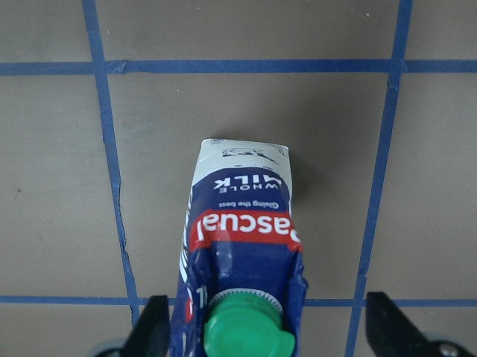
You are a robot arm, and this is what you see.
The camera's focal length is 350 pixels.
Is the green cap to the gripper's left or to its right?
left

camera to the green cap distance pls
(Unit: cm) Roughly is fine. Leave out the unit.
13

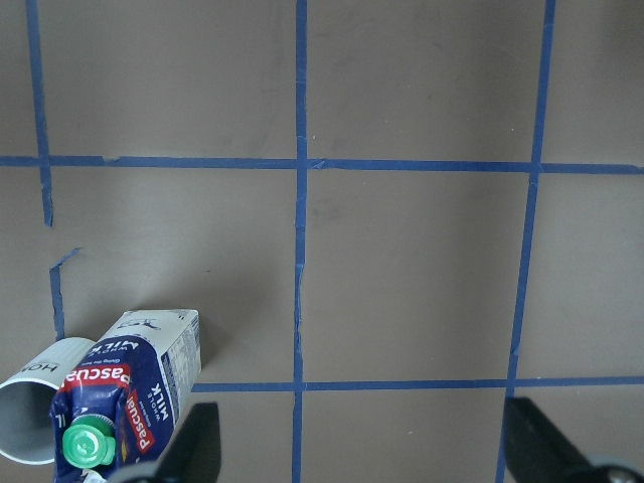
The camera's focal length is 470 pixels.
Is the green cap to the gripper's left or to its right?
left

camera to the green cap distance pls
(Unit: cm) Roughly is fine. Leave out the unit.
29

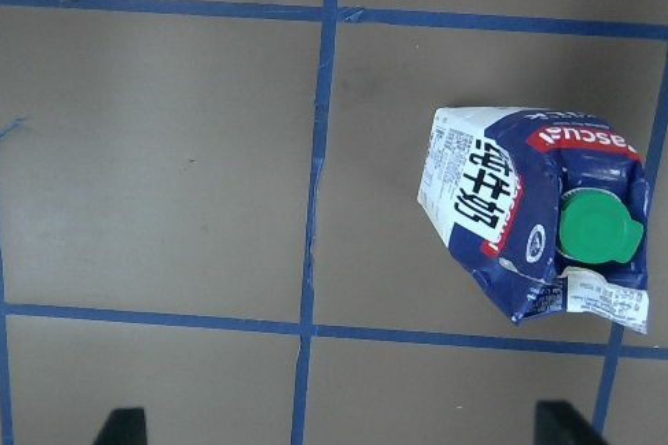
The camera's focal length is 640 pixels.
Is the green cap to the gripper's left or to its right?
right

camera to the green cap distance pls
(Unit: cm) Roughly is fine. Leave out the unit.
27

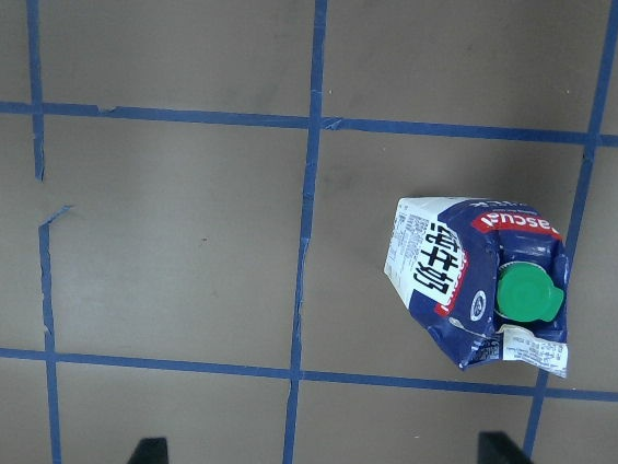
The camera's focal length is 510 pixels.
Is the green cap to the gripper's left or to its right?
right

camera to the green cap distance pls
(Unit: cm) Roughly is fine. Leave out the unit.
27

